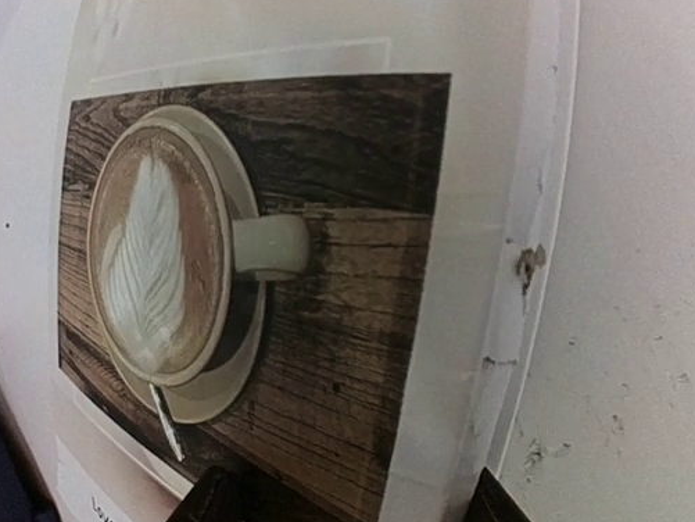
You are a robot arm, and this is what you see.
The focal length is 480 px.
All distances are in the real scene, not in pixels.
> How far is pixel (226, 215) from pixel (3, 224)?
12.8 inches.
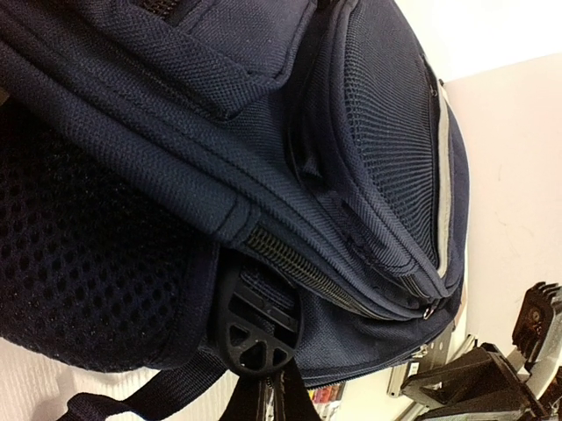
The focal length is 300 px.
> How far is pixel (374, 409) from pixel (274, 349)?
13.9 inches.
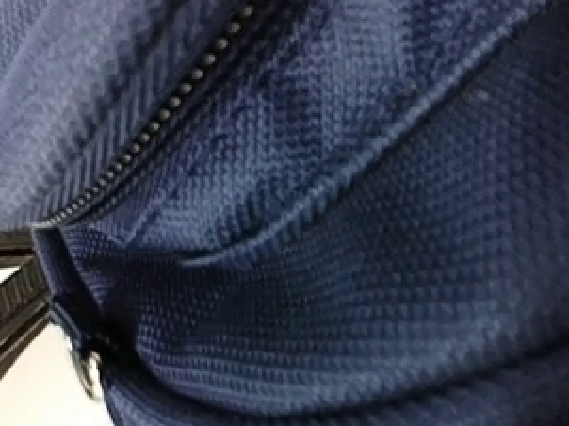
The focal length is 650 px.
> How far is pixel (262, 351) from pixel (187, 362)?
0.6 inches.
